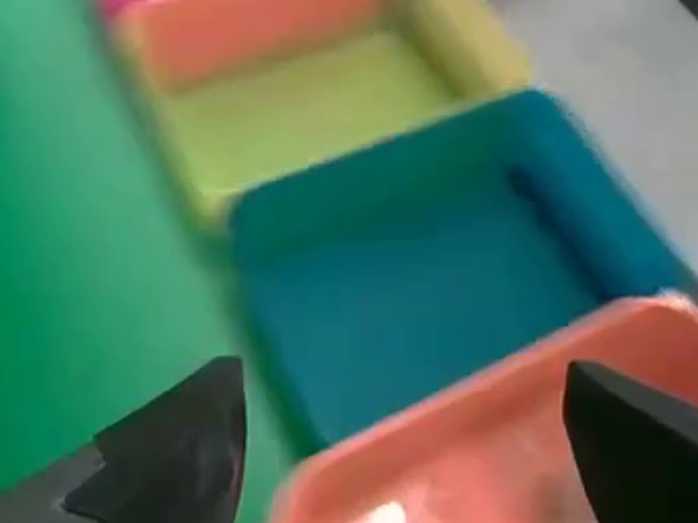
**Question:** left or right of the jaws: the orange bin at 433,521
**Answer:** right

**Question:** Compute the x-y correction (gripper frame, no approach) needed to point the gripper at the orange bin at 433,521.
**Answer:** right 2.6 centimetres, down 15.7 centimetres

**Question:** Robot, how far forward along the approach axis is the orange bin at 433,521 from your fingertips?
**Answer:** 14.6 centimetres

